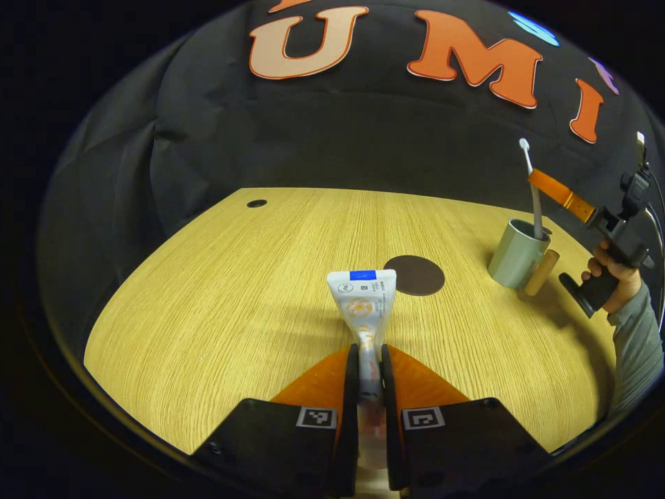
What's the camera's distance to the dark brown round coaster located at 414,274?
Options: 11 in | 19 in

11 in

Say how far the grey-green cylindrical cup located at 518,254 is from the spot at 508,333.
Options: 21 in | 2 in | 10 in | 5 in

5 in

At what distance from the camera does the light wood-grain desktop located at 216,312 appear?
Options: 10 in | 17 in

10 in

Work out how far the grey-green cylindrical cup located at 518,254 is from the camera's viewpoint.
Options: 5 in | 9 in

9 in

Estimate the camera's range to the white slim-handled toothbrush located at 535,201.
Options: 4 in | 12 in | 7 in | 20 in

7 in

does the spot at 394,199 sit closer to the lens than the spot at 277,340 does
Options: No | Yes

No

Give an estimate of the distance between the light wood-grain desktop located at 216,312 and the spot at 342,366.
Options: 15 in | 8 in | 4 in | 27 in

8 in

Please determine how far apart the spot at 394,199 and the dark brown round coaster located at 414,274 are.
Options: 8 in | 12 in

12 in

